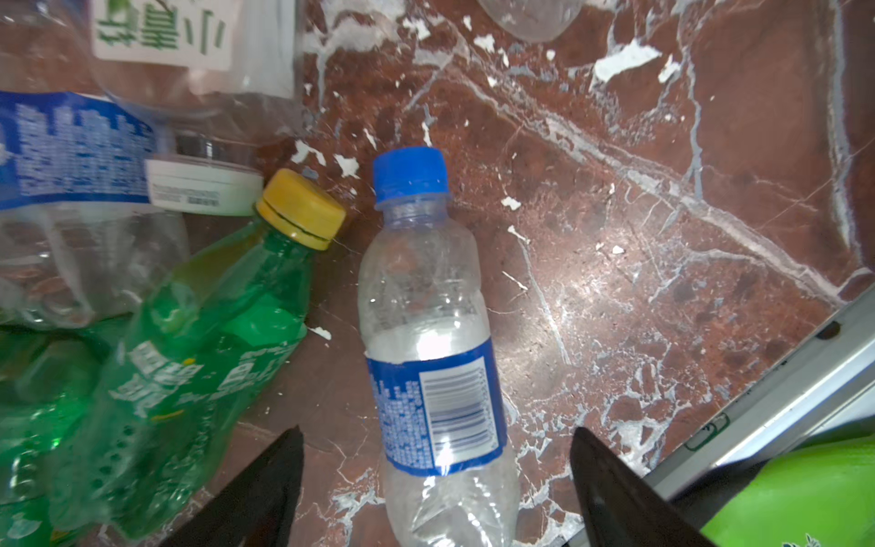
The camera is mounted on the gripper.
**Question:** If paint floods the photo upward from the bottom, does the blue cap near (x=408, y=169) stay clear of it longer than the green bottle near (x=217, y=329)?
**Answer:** yes

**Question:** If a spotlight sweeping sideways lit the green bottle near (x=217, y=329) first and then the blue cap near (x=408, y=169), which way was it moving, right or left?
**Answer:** right

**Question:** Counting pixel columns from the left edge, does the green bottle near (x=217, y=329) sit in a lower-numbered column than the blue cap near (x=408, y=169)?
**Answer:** yes

